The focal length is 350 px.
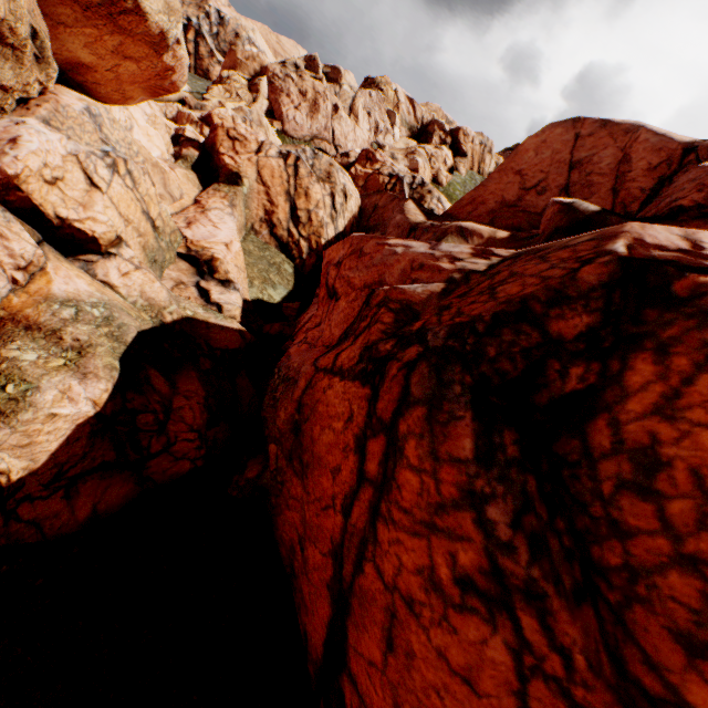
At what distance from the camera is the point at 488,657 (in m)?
4.67

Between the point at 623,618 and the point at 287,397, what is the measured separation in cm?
852

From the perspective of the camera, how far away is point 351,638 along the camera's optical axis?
22.6ft

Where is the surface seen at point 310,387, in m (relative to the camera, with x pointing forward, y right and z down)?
(9.72, -1.20, 0.93)

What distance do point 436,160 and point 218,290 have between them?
48.3 metres

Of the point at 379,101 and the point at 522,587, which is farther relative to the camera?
the point at 379,101

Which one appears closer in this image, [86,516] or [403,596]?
[403,596]

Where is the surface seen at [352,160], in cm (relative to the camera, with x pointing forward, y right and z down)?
(3716, -17, -2026)

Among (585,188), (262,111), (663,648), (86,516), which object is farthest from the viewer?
(262,111)

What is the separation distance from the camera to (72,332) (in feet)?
33.9

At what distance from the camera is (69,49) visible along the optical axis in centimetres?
1324

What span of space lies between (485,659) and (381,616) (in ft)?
6.50

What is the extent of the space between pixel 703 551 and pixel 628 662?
1.49 m

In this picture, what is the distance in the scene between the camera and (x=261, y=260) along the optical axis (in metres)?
23.2

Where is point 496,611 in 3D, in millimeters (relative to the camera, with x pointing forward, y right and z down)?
(4680, 1879, 3400)

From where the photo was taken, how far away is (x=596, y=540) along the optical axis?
4863mm

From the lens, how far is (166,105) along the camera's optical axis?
28.8m

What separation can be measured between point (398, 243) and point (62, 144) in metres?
11.5

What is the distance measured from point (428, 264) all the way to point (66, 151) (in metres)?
12.5

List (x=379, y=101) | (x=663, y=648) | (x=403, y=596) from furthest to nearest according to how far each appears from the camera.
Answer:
(x=379, y=101), (x=403, y=596), (x=663, y=648)

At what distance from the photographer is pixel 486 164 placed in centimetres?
5984

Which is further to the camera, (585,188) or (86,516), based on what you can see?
(585,188)

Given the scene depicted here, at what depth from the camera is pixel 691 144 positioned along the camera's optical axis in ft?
66.4
